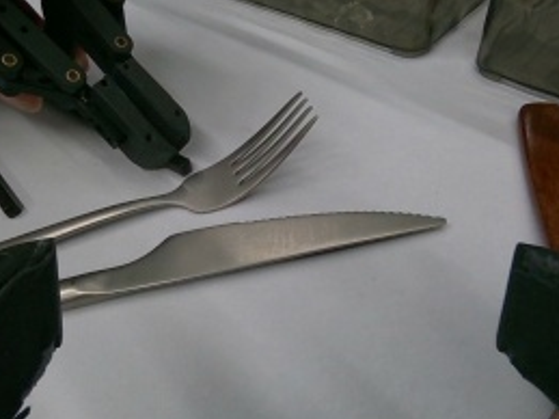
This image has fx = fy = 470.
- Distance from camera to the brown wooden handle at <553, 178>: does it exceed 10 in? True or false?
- false
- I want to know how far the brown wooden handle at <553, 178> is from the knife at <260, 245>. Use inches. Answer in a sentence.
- Measured point to point, the brown wooden handle at <553, 178> and the knife at <260, 245> are 4.0 in apart.
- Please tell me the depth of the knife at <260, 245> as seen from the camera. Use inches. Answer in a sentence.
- The knife at <260, 245> appears at a camera distance of 6.6 in.
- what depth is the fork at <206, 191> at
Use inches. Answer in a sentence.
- From the look of it, the fork at <206, 191> is 7.4 in from the camera.
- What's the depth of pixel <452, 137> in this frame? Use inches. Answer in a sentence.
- Pixel <452, 137> lies at roughly 7.6 in from the camera.
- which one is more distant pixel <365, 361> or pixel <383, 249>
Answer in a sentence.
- Between pixel <365, 361> and pixel <383, 249>, the one lying at greater depth is pixel <383, 249>.
